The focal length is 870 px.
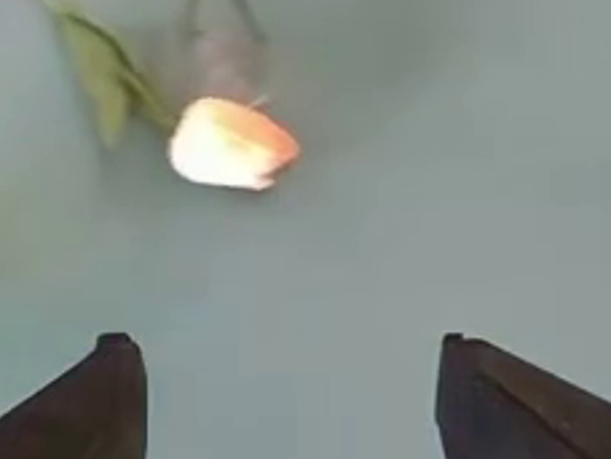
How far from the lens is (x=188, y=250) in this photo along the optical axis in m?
0.352

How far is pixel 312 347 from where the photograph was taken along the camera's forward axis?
33.5cm

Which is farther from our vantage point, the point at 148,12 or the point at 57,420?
the point at 148,12

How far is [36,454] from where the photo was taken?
0.232 feet

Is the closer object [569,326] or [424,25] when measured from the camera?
[569,326]

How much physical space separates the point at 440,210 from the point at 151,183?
0.121 metres

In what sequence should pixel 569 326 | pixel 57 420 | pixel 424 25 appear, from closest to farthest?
pixel 57 420 → pixel 569 326 → pixel 424 25

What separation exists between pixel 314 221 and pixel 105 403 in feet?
0.915

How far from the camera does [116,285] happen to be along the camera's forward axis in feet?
1.130

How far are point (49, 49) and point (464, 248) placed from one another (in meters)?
0.210

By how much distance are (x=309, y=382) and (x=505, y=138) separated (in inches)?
5.41

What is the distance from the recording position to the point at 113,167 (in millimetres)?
369

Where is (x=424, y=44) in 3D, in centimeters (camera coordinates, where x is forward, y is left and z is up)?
(40.3, -5.3, 8.5)

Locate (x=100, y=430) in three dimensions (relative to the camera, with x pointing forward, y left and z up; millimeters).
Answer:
(77, 19, -18)

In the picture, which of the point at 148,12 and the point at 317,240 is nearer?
the point at 317,240

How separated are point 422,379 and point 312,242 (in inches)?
2.74

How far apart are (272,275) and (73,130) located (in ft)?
0.370

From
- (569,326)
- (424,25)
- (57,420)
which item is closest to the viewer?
(57,420)

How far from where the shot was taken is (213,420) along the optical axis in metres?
0.320

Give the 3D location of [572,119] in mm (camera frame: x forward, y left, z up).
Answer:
(385, -113, 47)

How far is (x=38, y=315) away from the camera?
0.337 m

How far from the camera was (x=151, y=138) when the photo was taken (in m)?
0.377

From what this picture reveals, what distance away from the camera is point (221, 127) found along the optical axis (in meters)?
0.347
